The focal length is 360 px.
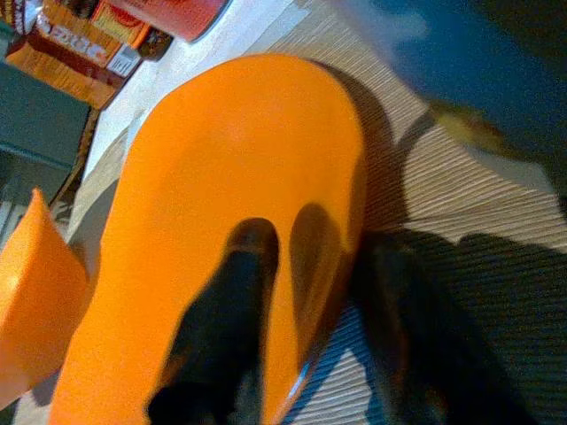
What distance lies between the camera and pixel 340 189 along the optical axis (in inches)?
4.26

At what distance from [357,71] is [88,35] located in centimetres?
36.5

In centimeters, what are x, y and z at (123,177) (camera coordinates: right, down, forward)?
(-11.3, -2.1, 25.7)

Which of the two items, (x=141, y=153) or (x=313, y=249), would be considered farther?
(x=141, y=153)

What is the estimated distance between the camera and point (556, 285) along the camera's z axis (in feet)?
0.238

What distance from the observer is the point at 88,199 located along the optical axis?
0.364m

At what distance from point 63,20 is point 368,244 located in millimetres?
416

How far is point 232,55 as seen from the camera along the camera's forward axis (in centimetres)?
23.4

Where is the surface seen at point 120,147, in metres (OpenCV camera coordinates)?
(-0.155, -0.057, 0.347)

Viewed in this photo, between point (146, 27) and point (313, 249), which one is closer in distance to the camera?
point (313, 249)

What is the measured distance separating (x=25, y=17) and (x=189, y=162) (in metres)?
0.301

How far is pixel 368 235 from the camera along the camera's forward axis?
0.313 feet

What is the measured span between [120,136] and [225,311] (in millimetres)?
347

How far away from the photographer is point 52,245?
0.820 ft

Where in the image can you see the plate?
(221,178)

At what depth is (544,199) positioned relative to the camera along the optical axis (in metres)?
0.079

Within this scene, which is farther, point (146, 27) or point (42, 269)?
point (146, 27)

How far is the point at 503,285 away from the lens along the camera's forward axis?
0.079 metres
